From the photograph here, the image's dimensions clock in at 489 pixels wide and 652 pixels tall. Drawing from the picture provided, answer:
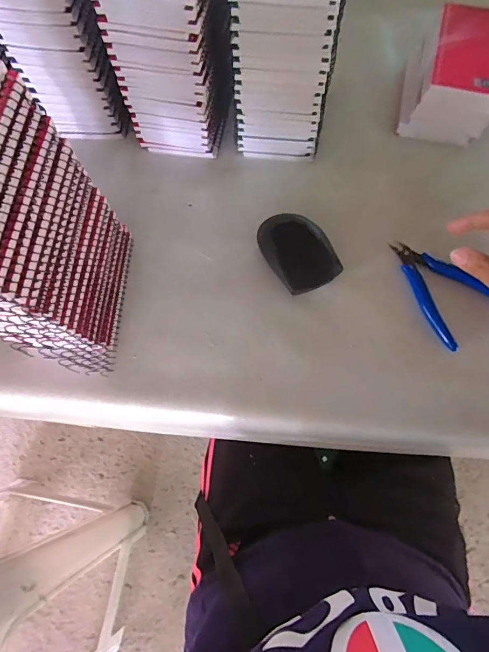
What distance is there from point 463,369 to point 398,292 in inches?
3.80

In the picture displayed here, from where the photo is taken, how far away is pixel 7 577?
0.58m

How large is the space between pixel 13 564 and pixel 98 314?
0.51 meters

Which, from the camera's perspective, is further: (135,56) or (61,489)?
(61,489)

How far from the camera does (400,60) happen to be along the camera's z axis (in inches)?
18.70

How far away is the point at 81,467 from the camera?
3.597 ft

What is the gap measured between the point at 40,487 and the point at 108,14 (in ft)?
3.74

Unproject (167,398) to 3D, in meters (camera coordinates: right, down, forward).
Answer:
(-0.075, 0.071, 0.373)

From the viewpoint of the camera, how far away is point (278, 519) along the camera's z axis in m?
0.46

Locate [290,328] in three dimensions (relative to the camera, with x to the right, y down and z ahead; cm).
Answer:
(4.7, 0.3, 39.3)

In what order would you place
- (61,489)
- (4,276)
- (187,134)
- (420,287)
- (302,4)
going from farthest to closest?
(61,489) → (187,134) → (420,287) → (302,4) → (4,276)

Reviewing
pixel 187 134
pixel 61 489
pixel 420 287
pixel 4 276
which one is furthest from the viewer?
pixel 61 489

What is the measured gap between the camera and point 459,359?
373mm

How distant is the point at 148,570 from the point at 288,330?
943 millimetres

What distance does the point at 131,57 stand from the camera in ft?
1.16

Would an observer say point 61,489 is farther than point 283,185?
Yes

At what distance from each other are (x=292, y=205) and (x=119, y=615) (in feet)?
3.62

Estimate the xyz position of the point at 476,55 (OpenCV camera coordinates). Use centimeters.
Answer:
(24.4, -28.3, 40.2)

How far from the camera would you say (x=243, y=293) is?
0.40 meters

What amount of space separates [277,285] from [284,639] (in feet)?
0.96

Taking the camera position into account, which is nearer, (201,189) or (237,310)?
(237,310)

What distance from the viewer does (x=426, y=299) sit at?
38.9cm

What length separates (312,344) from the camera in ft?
1.28
